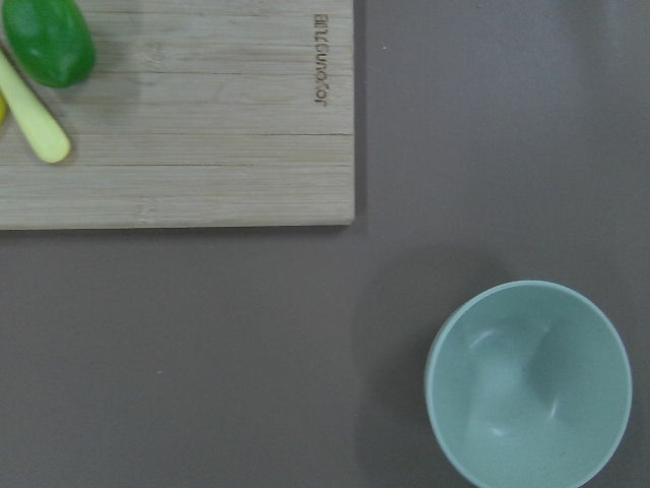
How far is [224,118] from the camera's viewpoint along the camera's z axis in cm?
33.5

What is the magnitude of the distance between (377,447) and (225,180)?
0.219 m

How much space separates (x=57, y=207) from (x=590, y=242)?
0.392 m

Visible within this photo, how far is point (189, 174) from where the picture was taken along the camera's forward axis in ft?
1.083

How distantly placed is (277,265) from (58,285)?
0.154 metres

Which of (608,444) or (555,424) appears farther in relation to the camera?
(555,424)

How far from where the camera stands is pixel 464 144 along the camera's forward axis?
36.4 centimetres

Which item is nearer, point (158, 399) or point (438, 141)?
point (158, 399)

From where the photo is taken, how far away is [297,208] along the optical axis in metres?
0.334

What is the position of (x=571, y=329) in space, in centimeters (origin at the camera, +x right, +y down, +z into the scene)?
(17.2, 5.8, 33.0)

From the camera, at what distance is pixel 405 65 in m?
0.366

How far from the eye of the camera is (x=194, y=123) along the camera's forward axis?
33.3 centimetres

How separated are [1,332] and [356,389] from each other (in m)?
0.251

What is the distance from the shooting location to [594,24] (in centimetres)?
38.2

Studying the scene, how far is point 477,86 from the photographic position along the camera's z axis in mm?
369

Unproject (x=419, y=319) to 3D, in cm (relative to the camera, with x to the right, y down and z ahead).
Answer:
(7.0, 5.4, 35.0)

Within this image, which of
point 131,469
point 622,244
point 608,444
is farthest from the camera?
point 622,244

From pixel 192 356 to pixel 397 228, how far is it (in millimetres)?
175

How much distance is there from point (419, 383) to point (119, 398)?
21.3 cm

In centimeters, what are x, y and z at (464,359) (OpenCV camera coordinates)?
(10.3, 8.3, 34.9)

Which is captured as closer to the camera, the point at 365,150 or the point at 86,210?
the point at 86,210

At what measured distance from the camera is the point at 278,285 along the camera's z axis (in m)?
0.344

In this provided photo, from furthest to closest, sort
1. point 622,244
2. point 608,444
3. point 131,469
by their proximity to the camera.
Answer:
point 622,244
point 131,469
point 608,444
